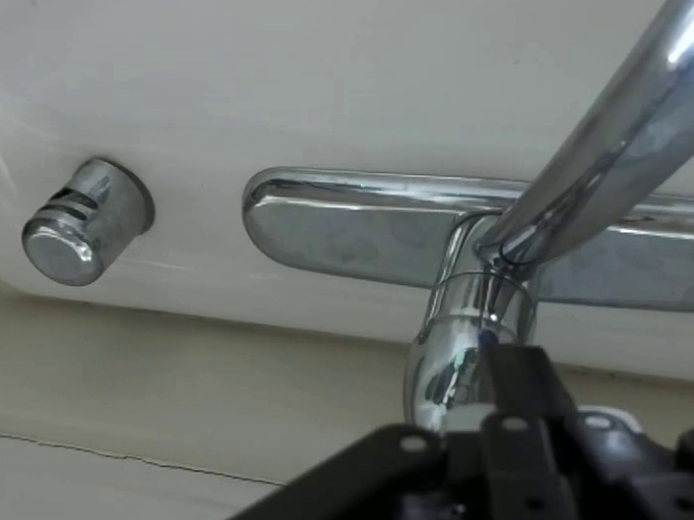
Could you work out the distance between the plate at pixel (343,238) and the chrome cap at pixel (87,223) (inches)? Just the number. 5.0
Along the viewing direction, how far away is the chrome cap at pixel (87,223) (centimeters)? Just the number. 36.1
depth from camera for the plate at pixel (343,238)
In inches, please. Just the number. 14.4
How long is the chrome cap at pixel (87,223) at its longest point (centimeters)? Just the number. 7.0
